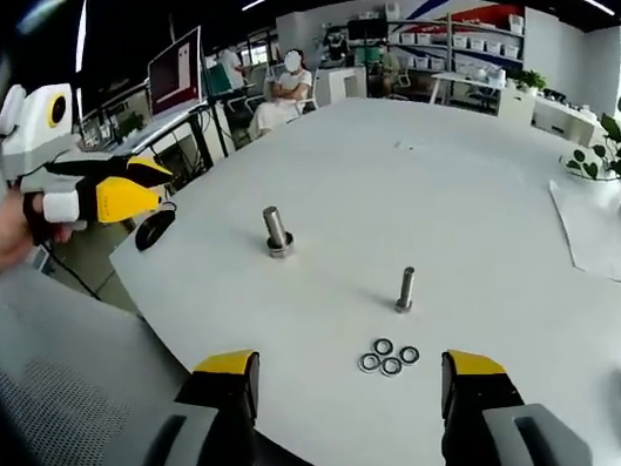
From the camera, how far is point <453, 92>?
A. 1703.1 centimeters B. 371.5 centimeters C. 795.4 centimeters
B
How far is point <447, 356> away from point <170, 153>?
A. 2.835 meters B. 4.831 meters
A
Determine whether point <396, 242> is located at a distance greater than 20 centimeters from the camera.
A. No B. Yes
B
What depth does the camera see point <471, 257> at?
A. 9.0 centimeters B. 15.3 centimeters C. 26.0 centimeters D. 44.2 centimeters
C
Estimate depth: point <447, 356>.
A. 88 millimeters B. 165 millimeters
A
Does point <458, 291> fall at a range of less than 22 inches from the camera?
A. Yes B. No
A
